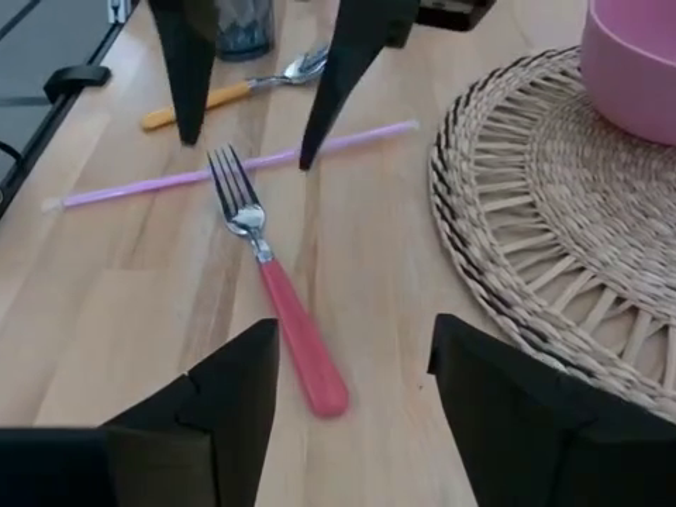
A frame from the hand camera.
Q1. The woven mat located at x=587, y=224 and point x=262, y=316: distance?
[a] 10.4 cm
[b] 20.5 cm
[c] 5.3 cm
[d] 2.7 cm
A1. [b] 20.5 cm

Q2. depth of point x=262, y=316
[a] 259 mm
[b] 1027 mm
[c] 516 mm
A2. [a] 259 mm

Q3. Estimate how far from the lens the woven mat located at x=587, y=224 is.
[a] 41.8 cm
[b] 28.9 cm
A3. [b] 28.9 cm

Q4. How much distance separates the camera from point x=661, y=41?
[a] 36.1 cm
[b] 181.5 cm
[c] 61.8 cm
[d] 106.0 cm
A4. [a] 36.1 cm

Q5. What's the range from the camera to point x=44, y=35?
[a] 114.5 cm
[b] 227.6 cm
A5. [b] 227.6 cm

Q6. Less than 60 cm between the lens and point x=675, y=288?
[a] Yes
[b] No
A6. [a] Yes

